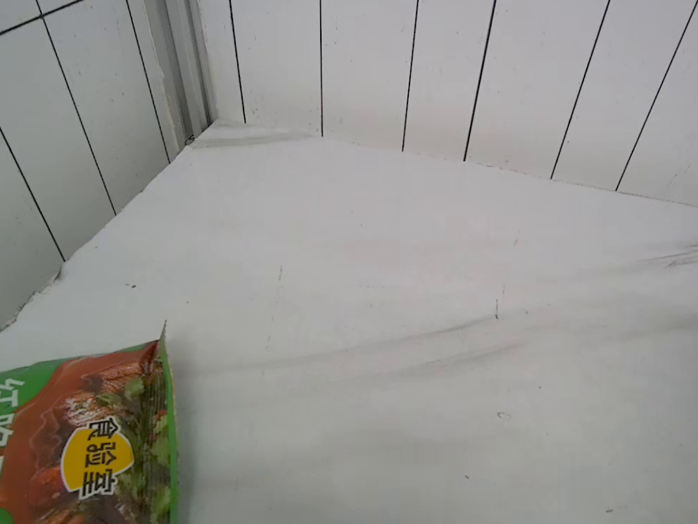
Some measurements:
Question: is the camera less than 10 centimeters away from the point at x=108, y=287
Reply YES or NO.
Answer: NO

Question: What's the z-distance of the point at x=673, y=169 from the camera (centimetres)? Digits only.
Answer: 38

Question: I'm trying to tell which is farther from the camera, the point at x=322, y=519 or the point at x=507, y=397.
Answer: point at x=507, y=397

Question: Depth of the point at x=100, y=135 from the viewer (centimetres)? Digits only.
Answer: 37

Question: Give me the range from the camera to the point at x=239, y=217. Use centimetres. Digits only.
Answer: 34

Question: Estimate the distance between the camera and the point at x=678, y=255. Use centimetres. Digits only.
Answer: 32

